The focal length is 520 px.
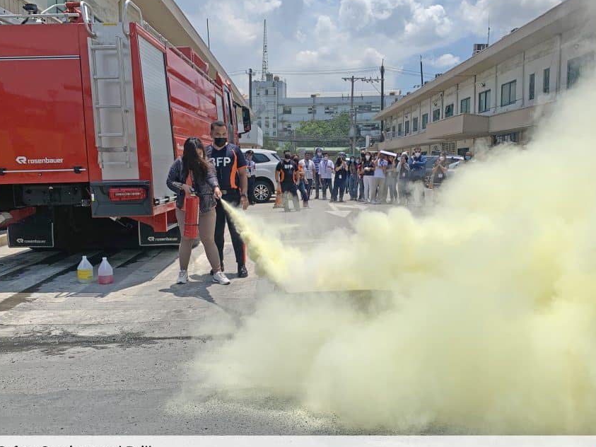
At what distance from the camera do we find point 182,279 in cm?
625

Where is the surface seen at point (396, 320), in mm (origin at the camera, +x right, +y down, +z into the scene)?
(626, 614, 3275)

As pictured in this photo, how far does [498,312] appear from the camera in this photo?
296 centimetres

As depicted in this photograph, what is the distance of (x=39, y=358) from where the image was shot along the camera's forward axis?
4.04 m

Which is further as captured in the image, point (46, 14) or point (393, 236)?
point (46, 14)

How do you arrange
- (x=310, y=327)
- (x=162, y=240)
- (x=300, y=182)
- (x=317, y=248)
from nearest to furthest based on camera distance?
(x=310, y=327) → (x=317, y=248) → (x=162, y=240) → (x=300, y=182)

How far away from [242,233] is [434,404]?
298 centimetres

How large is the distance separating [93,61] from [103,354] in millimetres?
3675

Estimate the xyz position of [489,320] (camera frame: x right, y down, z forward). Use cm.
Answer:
(110, 56, 295)

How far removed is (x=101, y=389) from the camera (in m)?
3.42

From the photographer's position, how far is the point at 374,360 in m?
3.03

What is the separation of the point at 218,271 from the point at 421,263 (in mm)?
3260

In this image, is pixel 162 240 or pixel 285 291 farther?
pixel 162 240

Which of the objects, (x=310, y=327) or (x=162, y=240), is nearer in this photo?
(x=310, y=327)

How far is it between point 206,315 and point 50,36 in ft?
12.5

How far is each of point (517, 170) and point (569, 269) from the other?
1.13 meters

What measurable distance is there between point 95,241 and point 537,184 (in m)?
6.95

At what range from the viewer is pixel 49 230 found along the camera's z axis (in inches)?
304

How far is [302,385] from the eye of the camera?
3169 millimetres

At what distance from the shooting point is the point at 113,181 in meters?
6.36

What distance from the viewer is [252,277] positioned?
21.3ft

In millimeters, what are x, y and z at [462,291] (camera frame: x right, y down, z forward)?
(1005, 412, 3127)

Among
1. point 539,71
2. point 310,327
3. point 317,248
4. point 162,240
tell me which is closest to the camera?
point 310,327
